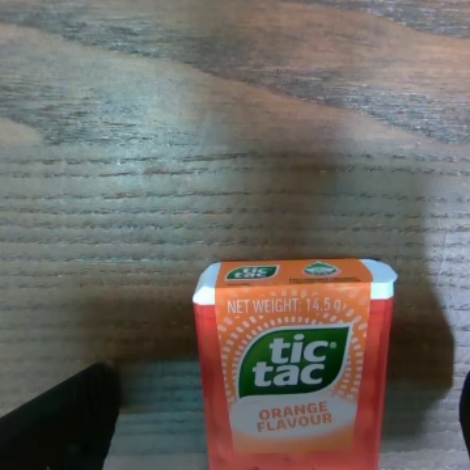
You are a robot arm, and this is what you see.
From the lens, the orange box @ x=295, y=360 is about 0.084 m away.
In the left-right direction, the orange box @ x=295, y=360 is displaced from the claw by 0.003 m to the right.
